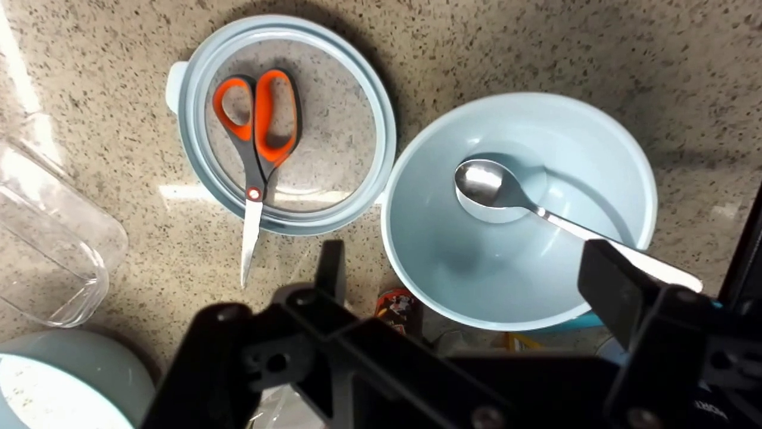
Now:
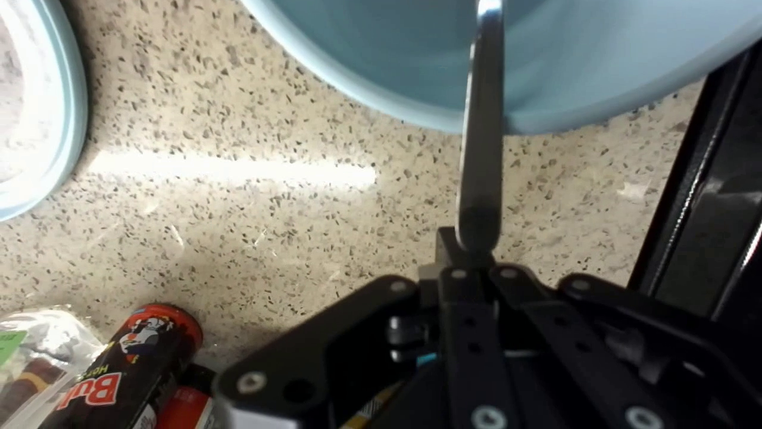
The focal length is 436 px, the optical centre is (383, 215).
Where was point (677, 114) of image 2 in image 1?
[760, 160]
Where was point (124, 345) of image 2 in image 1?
[394, 310]
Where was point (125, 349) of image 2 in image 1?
[397, 312]
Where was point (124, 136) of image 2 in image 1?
hidden
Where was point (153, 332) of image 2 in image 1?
[406, 303]
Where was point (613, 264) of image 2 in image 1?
[717, 256]
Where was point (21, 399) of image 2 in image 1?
hidden
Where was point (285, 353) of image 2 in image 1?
on the gripper
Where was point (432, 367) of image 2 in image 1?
on the gripper
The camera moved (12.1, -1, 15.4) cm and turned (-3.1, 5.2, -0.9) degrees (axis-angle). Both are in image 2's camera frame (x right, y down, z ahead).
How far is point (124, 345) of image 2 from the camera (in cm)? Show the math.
In image 1: (394, 310)
Lens distortion: small
Without the rotation = (394, 310) rotated by (3.1, -5.2, 0.9) degrees = (353, 286)
Shift in x = 353 − 124 = 229 px
Pixels from centre = 353 − 383 = -30 px
Depth = (focal length × move right − pixels from centre × move ahead) / shift = (436 × 12.1 − (-30) × 15.4) / 229 = (5275.6 − (-462)) / 229 = 5737.6 / 229 = 25.1 cm
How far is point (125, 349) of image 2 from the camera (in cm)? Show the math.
In image 1: (397, 312)
Lens distortion: small
Without the rotation = (397, 312) rotated by (3.1, -5.2, 0.9) degrees = (356, 288)
Shift in x = 356 − 125 = 231 px
Pixels from centre = 356 − 383 = -27 px
Depth = (focal length × move right − pixels from centre × move ahead) / shift = (436 × 12.1 − (-27) × 15.4) / 231 = (5275.6 − (-415.8)) / 231 = 5691.4 / 231 = 24.6 cm
